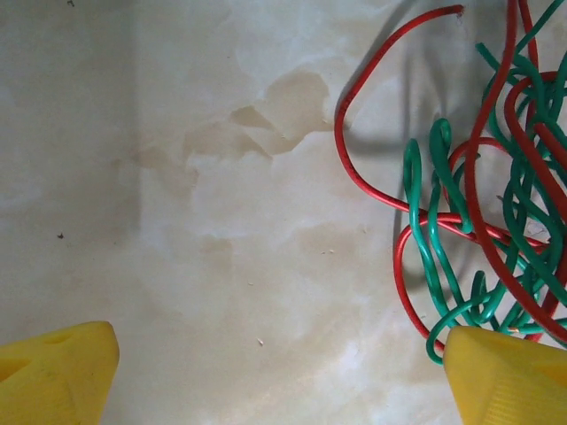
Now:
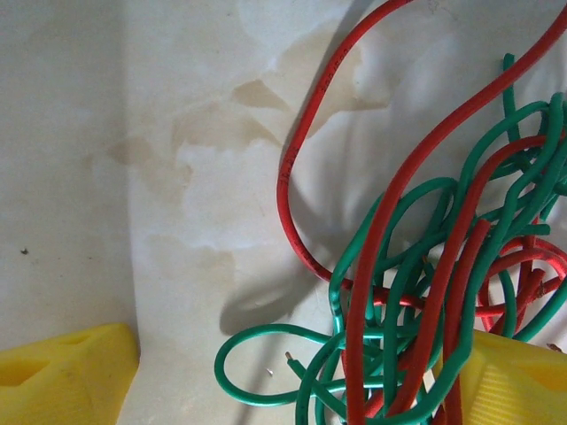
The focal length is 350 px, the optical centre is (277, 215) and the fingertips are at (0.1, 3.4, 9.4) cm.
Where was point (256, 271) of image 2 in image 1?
[250, 256]
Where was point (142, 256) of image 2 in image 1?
[156, 242]
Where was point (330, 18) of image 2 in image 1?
[305, 62]
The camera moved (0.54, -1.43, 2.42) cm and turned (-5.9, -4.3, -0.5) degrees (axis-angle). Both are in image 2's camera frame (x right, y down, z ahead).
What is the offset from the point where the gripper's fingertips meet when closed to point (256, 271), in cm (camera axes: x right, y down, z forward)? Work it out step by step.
Match in image 1: (250, 256)
Lens distortion: small
With the camera's turn undone = (250, 256) rotated by (5.9, 4.3, 0.5) degrees = (276, 220)
Disparity in y = 220 − 271 = -51 px
Pixels from centre = 220 − 215 = 5 px
Depth = (focal length × move down − pixels from centre × move ahead) ÷ disparity = (350 × (-1.43) − 5 × 2.42) ÷ (-51) = (-500.5 − 12.1) ÷ (-51) = -512.6 ÷ (-51) = 10.1 cm
Right of the camera = (x − centre x) × depth ÷ focal length = (256 − 277) × 10.1 ÷ 350 = -0.6 cm
Down from the camera = (y − centre y) × depth ÷ focal length = (271 − 215) × 10.1 ÷ 350 = 1.6 cm
Offset = (right, down, depth) − fingertips = (-0.6, 1.6, 10.1) − (0.1, 3.4, 9.4) = (-0.7, -1.8, 0.7) cm
Between the fingers? maybe
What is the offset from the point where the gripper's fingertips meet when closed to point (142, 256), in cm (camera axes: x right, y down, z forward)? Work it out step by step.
Match in image 1: (156, 242)
Lens distortion: small
With the camera's turn undone = (156, 242) rotated by (5.9, 4.3, 0.5) degrees = (185, 205)
Disparity in y = 205 − 256 = -51 px
Pixels from centre = 205 − 215 = -10 px
Depth = (focal length × move down − pixels from centre × move ahead) ÷ disparity = (350 × (-1.43) − (-10) × 2.42) ÷ (-51) = (-500.5 − (-24.2)) ÷ (-51) = -476.3 ÷ (-51) = 9.3 cm
Right of the camera = (x − centre x) × depth ÷ focal length = (142 − 277) × 9.3 ÷ 350 = -3.6 cm
Down from the camera = (y − centre y) × depth ÷ focal length = (256 − 215) × 9.3 ÷ 350 = 1.1 cm
Offset = (right, down, depth) − fingertips = (-3.6, 1.1, 9.3) − (0.1, 3.4, 9.4) = (-3.7, -2.3, -0.1) cm
Between the fingers? no
